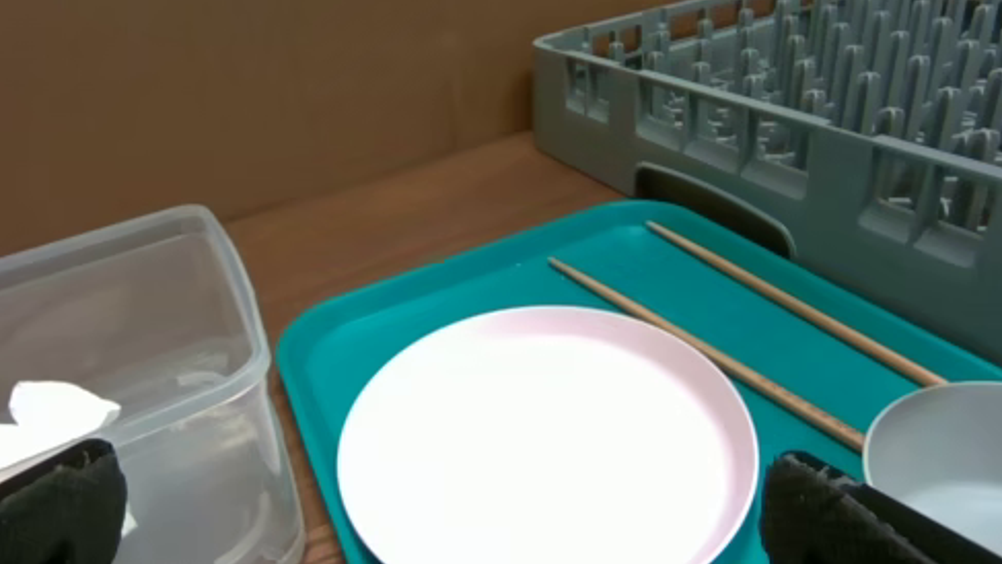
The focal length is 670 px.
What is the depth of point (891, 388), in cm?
32.6
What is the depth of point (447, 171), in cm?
64.0
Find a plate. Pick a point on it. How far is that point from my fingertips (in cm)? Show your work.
Where the fingertips would meet: at (439, 477), depth ≈ 9.5 cm
Plate: at (548, 468), depth ≈ 30.6 cm
Forward = object depth - fingertip depth = 30.6 - 9.5 = 21.1 cm
Right of the fingertips ≈ 4.8 cm
Down from the fingertips ≈ 7.0 cm
Distance = sqrt(forward^2 + right^2 + down^2) = sqrt(21.1^2 + 4.8^2 + 7.0^2) = 22.7 cm
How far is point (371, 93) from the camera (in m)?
0.617
